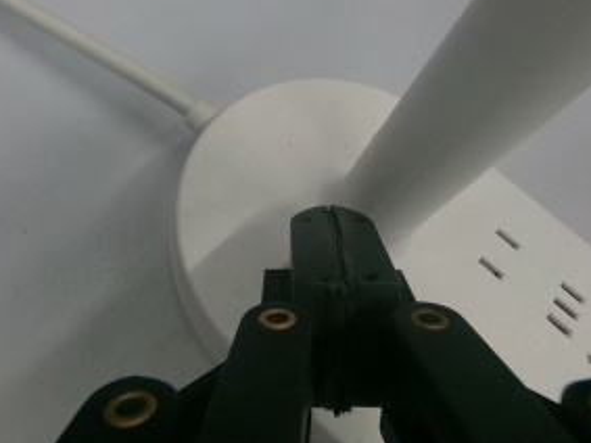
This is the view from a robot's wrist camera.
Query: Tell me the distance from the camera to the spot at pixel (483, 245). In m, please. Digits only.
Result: 0.134
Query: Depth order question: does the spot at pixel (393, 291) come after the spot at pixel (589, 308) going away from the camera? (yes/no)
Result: No
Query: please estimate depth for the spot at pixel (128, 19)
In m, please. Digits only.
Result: 0.175
